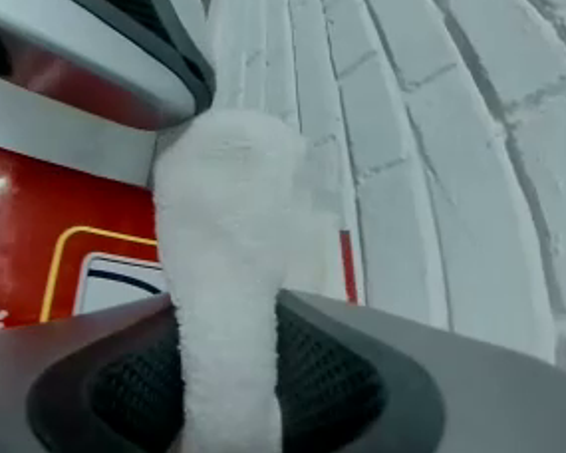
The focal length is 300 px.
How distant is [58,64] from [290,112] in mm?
317

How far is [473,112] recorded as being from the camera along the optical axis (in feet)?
0.590

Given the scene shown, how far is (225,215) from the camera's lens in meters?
0.091

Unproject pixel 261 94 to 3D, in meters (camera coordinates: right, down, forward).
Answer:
(-0.030, -0.196, 0.413)

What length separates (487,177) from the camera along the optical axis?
173mm

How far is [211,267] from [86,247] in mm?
50

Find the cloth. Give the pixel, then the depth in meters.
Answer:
(233,245), 0.090 meters

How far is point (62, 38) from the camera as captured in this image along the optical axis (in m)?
0.052

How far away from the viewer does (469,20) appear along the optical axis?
17.8 cm

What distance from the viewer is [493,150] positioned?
0.557 feet

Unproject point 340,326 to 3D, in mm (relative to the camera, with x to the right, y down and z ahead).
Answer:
(16, 27, 83)

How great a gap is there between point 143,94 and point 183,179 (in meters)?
0.030

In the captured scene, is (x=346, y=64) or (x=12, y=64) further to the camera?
(x=346, y=64)

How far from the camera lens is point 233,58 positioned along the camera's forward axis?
53.8cm

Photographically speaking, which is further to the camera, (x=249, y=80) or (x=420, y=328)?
(x=249, y=80)

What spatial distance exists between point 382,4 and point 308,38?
0.394 ft

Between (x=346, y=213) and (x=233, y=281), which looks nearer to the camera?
(x=233, y=281)

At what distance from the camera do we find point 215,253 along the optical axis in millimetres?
89
